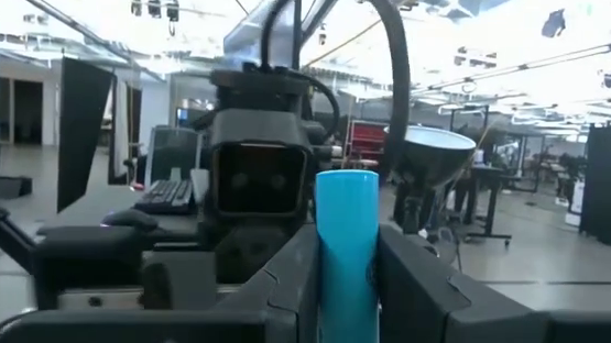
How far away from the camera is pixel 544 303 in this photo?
9.158 feet

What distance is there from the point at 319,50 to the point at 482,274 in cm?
327.6

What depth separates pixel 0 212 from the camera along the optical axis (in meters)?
0.41

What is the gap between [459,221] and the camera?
4.42 metres

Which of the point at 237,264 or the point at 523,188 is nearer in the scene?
the point at 237,264

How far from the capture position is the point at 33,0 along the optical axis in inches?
171.17

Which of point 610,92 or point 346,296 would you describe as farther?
point 610,92

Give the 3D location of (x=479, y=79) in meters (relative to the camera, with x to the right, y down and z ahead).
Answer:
(2.353, -1.243, 4.776)

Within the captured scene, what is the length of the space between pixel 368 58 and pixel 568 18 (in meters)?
2.51

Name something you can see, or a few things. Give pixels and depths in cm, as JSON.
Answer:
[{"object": "light-blue marker", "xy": [347, 200], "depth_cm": 9.5}]

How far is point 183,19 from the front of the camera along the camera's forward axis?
4.74 meters

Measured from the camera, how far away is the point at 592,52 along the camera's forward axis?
4.49 m

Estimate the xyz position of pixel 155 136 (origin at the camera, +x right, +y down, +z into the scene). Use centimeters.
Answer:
(-137.8, -31.9, 331.1)

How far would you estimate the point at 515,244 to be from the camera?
4.33m

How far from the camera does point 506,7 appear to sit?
420.1 cm

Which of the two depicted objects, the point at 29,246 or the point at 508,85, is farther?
the point at 508,85

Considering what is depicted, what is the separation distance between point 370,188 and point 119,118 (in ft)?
17.13

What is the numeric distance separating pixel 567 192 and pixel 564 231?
1.893 feet
